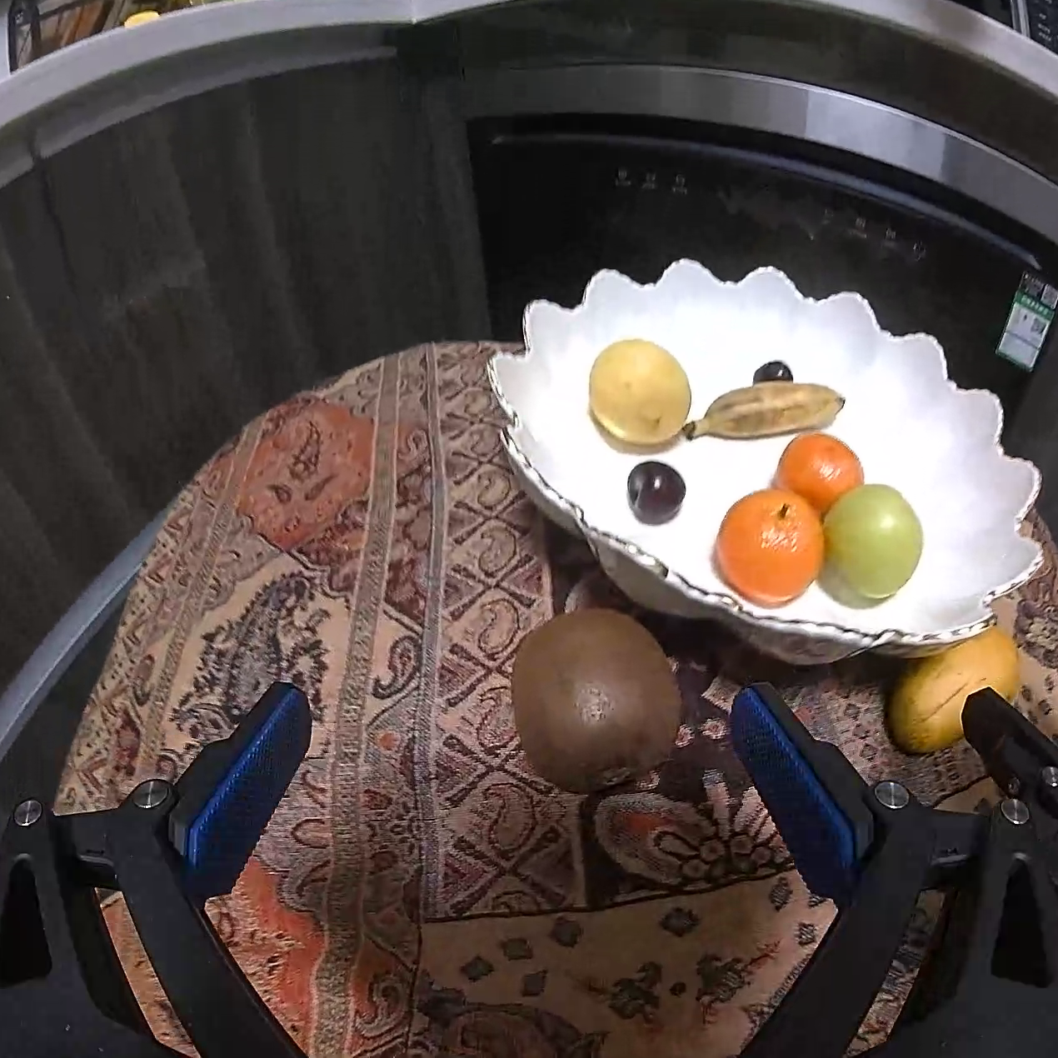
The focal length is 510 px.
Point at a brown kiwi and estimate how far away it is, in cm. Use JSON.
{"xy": [598, 710], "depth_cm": 14.4}
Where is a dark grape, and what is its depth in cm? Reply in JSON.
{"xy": [653, 484], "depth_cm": 22.7}
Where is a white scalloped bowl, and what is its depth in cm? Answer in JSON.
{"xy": [922, 435], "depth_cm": 23.6}
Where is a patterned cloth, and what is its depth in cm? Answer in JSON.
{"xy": [426, 898], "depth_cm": 14.3}
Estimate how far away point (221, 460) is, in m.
0.317
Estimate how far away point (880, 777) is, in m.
0.151
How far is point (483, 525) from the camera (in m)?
0.256
